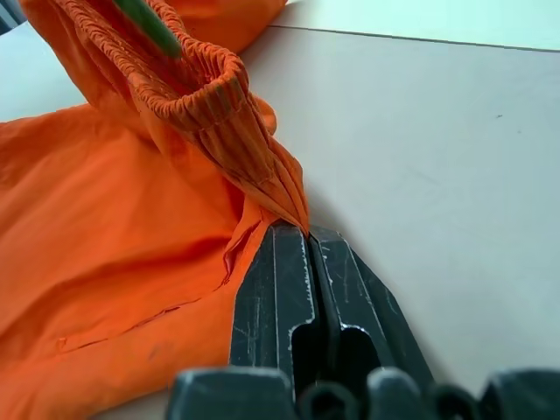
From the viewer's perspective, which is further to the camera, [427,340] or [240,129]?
[427,340]

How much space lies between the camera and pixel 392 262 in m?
0.146

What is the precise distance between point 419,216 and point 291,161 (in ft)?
0.306

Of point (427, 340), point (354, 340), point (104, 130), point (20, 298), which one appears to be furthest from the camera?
point (104, 130)

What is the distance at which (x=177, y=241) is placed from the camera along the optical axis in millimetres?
160

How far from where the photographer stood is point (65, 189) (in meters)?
0.230

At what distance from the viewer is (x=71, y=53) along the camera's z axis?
0.187m

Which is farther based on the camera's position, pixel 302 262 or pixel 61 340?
pixel 61 340

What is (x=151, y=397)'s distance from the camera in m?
0.130

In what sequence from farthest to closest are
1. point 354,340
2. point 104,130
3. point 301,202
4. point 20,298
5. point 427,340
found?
point 104,130 → point 20,298 → point 427,340 → point 301,202 → point 354,340

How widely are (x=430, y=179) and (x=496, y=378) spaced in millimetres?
136

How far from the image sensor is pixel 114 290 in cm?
16.2

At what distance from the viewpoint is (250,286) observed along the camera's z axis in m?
0.066

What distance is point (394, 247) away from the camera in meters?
0.151

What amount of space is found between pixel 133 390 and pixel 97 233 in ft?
0.308

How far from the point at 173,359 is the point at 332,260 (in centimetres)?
8.4

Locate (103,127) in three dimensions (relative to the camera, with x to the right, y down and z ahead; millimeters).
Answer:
(-128, -60, 255)

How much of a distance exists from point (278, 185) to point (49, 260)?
16.4 cm

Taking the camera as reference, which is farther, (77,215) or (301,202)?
(77,215)

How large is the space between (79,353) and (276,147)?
0.126 m

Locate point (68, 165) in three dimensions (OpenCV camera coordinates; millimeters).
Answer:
(-149, -30, 246)

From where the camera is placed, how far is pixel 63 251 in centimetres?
18.8

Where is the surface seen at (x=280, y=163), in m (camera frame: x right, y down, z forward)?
(0.001, -0.011, 0.084)
